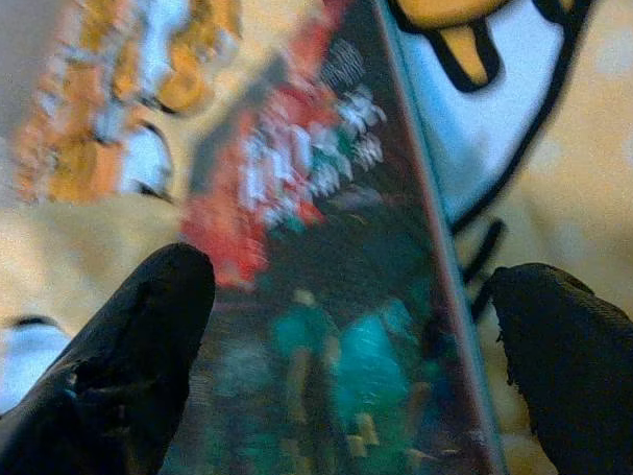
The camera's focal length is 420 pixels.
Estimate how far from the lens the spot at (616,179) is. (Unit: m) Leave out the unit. 0.111
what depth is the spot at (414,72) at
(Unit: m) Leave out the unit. 0.157
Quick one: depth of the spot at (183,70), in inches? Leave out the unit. 13.0
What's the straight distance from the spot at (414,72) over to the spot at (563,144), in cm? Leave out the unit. 6.1
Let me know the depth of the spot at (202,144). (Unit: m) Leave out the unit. 0.251
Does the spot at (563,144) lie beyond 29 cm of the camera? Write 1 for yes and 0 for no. 0
